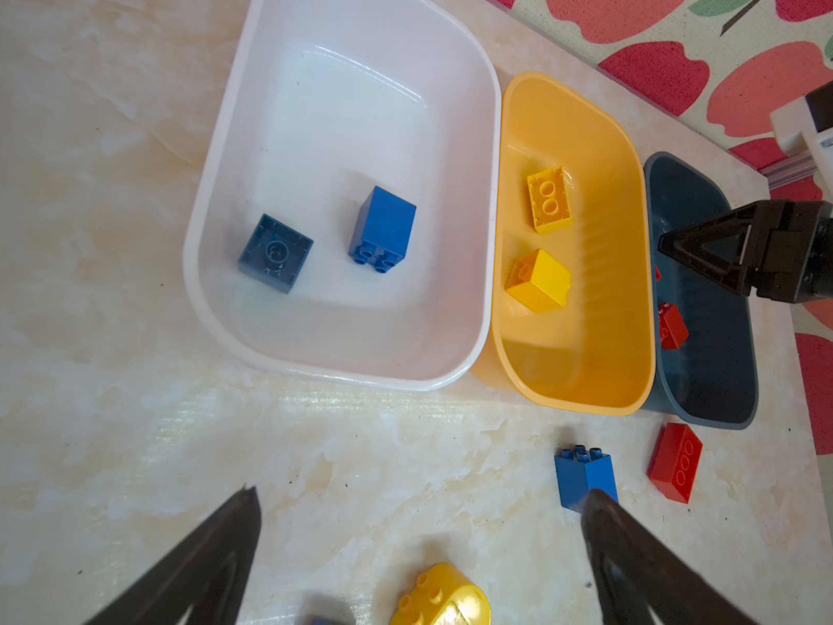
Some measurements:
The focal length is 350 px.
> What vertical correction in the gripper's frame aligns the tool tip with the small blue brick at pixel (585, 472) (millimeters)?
down 147 millimeters
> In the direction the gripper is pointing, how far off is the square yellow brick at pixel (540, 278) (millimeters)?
about 200 millimeters
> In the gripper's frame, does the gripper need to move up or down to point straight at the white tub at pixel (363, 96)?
up
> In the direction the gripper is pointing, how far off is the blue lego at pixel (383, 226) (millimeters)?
about 168 millimeters
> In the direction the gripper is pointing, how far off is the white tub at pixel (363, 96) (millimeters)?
about 255 millimeters
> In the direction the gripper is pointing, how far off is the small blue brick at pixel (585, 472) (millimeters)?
about 130 millimeters
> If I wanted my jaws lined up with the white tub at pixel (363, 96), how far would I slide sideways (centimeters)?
left 4.1 centimeters
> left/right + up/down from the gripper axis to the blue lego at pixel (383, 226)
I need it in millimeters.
left 21 millimeters; up 27 millimeters
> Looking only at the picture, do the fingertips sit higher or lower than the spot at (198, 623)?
higher
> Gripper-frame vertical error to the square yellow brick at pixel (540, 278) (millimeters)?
down 21 millimeters
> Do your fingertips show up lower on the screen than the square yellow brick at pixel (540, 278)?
yes
